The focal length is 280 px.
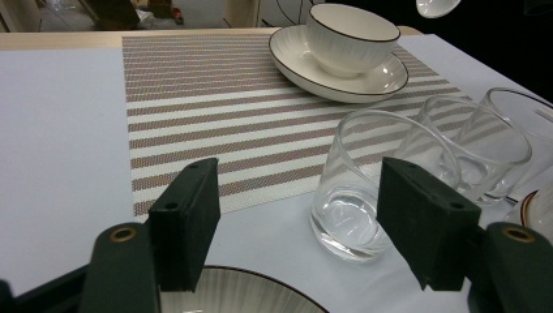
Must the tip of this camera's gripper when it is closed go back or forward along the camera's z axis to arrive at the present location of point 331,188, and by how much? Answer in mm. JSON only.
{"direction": "forward", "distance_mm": 59}

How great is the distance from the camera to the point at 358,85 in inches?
14.44

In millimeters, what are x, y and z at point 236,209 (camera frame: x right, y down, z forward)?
(-30, 40, 217)

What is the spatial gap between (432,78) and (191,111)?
370mm

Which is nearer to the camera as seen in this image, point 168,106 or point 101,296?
point 101,296

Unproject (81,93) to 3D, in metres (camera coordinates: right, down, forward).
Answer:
(-0.193, -0.063, 0.279)

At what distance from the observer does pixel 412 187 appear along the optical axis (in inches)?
3.36

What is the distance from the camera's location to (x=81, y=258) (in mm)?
174

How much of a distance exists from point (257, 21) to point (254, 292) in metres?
1.82

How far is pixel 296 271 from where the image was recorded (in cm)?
19.1

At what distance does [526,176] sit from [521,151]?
0.07 m

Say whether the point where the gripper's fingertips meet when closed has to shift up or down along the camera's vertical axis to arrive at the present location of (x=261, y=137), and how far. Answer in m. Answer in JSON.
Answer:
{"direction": "up", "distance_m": 0.026}

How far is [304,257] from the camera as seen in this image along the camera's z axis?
7.83 inches

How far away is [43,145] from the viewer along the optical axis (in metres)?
0.23

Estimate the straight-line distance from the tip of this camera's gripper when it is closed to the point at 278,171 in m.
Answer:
0.14

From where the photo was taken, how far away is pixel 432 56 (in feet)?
1.64

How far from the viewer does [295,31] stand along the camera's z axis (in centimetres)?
39.4

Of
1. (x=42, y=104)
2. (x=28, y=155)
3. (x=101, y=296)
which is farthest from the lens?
(x=42, y=104)

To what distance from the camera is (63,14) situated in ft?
5.72

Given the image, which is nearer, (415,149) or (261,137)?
(415,149)

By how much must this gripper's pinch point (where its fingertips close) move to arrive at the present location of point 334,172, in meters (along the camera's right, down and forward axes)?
(0.025, 0.002, 0.053)

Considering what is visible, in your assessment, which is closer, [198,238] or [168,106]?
[198,238]

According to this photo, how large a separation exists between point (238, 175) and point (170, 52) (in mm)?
218

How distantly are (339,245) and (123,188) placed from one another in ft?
0.54

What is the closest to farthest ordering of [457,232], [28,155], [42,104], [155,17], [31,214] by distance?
1. [457,232]
2. [31,214]
3. [28,155]
4. [42,104]
5. [155,17]

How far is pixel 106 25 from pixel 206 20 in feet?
2.25

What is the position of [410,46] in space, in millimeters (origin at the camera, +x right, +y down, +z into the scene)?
(248, -205, 520)
